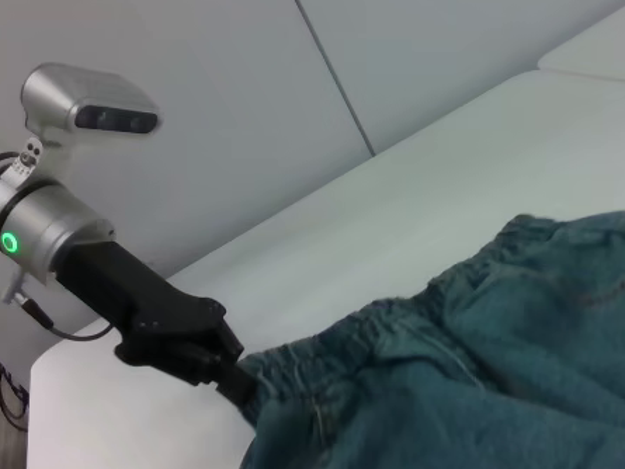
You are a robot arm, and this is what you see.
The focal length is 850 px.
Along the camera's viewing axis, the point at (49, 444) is 66.4 cm out.
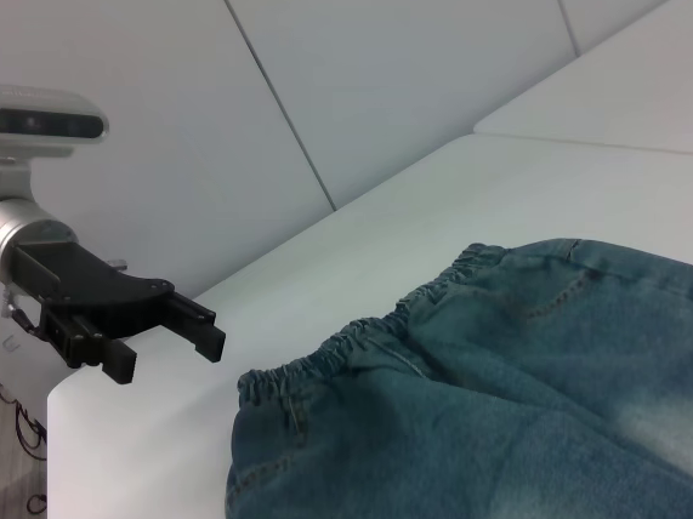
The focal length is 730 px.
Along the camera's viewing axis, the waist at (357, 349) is 52.7 cm out.
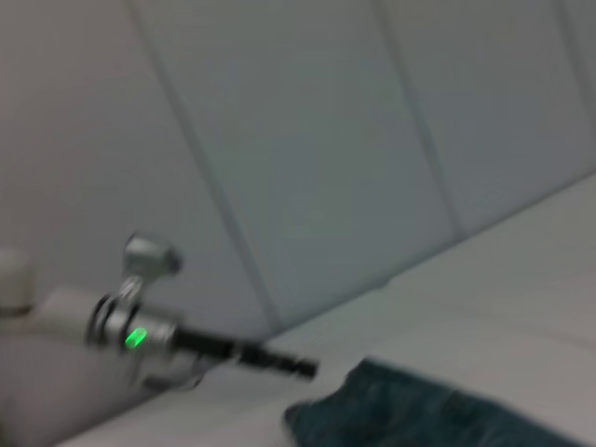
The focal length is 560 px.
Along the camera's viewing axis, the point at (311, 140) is 89.2 cm out.
